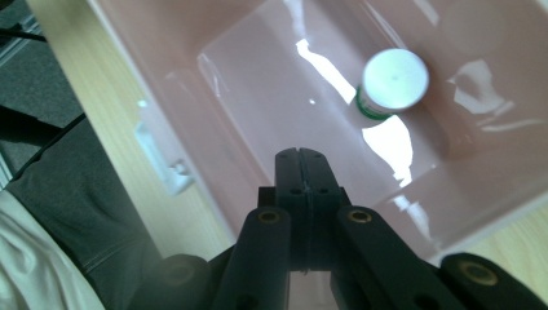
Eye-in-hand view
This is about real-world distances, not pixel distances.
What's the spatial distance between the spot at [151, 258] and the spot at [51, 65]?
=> approx. 112.6 centimetres
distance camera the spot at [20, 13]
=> approx. 111.2 centimetres
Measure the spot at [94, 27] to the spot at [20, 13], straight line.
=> approx. 123.2 centimetres
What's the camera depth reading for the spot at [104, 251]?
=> approx. 35.3 centimetres
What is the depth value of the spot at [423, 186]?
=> approx. 22.8 centimetres
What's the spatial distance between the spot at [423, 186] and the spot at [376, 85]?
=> approx. 10.0 centimetres
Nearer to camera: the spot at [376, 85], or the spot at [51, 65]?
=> the spot at [376, 85]
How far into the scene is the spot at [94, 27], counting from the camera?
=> approx. 29.4 centimetres
